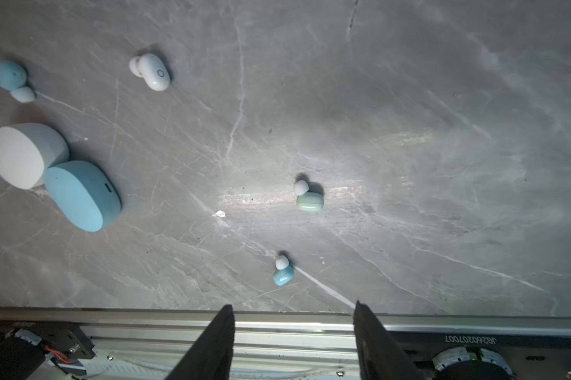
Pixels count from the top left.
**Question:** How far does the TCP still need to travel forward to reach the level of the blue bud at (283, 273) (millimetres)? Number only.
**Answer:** 90

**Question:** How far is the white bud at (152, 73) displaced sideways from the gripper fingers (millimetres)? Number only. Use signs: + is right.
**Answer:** -96

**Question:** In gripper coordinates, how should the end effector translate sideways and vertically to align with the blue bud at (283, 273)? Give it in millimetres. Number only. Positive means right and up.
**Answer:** -13, -68

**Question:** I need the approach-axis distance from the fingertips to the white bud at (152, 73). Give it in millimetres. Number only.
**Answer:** 100

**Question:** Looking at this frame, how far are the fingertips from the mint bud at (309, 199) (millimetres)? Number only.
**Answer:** 88

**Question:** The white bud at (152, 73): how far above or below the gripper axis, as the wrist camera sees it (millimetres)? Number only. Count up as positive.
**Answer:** 88

